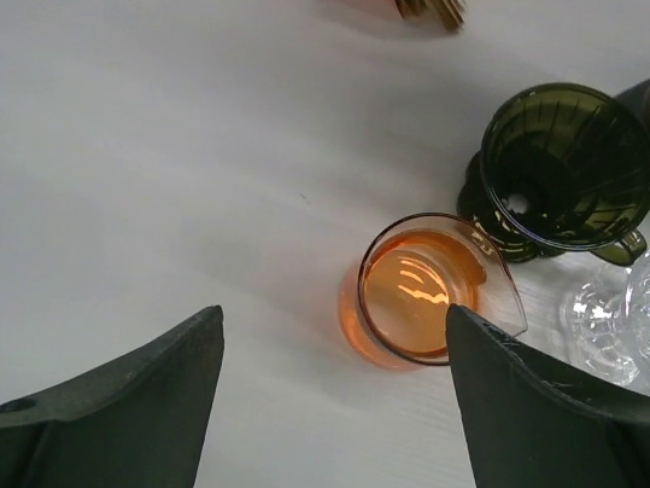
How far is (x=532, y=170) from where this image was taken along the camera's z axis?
0.34 meters

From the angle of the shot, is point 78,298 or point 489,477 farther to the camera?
point 78,298

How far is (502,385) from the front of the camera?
9.6 centimetres

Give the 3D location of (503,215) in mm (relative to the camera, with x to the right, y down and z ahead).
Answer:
(106, -17, 276)

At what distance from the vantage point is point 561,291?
33.9 cm

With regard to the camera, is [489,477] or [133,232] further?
[133,232]

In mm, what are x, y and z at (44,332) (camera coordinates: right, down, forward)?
(-203, 64, 342)

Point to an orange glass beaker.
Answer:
[420,289]

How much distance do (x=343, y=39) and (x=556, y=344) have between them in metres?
0.29

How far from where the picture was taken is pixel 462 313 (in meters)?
0.13

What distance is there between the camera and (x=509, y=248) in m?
0.33

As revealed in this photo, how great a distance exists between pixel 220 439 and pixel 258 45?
0.30m

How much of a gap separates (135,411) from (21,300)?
0.32 m

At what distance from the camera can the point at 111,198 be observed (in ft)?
1.19

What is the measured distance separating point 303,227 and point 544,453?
0.28 metres

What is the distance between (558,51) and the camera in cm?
37.8

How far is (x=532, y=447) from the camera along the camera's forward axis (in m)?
0.08

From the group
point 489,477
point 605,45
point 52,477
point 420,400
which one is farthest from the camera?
point 605,45
